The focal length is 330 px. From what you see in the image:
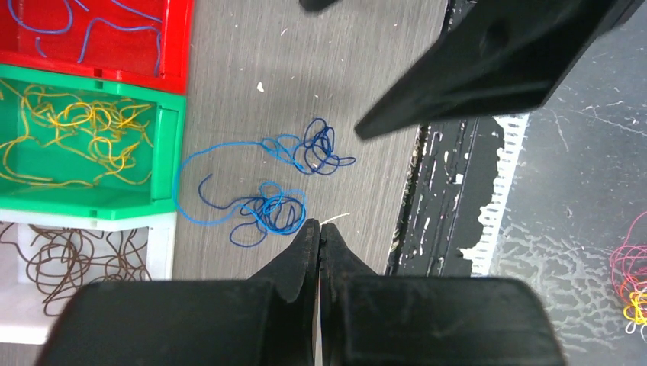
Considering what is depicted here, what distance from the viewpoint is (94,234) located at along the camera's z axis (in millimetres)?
364

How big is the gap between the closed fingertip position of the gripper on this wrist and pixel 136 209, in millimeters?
236

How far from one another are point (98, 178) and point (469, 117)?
372mm

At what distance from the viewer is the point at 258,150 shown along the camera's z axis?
0.377 m

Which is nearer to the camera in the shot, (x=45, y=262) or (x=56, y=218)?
(x=56, y=218)

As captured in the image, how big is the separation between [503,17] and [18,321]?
1.442 feet

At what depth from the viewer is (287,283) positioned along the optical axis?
7.7 centimetres

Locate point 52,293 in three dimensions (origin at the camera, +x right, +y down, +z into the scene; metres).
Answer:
(-0.284, 0.113, 0.342)

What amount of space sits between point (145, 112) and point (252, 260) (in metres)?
0.204

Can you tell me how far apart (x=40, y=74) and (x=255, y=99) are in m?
0.185

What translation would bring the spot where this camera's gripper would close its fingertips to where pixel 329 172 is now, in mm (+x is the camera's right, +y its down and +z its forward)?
(9, -33, 243)

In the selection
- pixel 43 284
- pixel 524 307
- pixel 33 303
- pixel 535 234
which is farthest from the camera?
pixel 535 234

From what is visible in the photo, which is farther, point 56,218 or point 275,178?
point 275,178

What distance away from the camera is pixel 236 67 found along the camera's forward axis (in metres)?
0.358

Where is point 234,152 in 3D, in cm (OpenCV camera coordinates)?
(-10.0, -3.7, 37.4)

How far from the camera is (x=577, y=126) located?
1.377 ft

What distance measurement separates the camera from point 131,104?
0.343 metres

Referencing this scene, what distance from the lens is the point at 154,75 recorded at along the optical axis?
0.345 metres

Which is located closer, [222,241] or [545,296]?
[222,241]

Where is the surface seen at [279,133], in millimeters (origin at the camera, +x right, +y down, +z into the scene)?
(-50, -59, 377)

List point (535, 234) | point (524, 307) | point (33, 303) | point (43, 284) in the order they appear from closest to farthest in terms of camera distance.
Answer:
point (524, 307) < point (33, 303) < point (43, 284) < point (535, 234)

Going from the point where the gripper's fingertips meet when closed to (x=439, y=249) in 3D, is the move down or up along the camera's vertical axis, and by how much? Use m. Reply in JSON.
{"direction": "down", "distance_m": 0.066}

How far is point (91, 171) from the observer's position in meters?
0.352

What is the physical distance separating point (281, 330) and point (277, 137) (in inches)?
13.34

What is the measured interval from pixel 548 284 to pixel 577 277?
44 mm

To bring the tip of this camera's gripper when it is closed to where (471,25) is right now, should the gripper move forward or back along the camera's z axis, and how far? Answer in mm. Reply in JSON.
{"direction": "back", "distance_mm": 49}

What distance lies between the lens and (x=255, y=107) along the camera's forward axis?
0.368 meters
